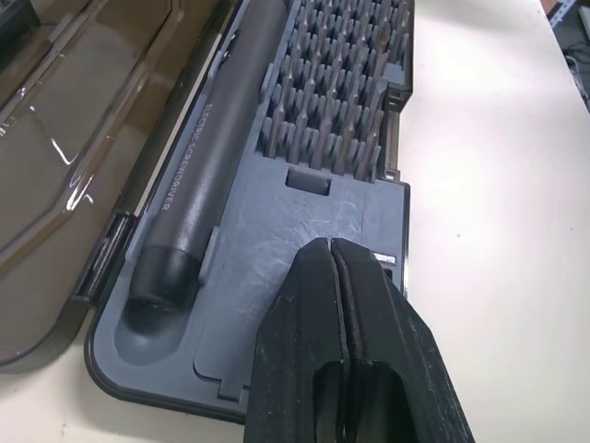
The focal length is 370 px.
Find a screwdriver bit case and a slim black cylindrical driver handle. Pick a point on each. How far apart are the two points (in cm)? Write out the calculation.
Screwdriver bit case: pixel (318, 174), depth: about 12.2 cm
Slim black cylindrical driver handle: pixel (164, 279), depth: about 9.0 cm
Difference in the image plane: about 5.0 cm
Depth difference = 12.2 - 9.0 = 3.2 cm
Straight-line distance = sqrt(difference in the image plane^2 + depth difference^2) = sqrt(5.0^2 + 3.2^2) = 5.9 cm
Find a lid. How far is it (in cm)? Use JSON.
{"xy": [99, 76], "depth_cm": 14.0}
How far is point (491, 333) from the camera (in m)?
0.120
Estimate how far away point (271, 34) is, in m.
0.143
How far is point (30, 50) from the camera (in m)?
0.139
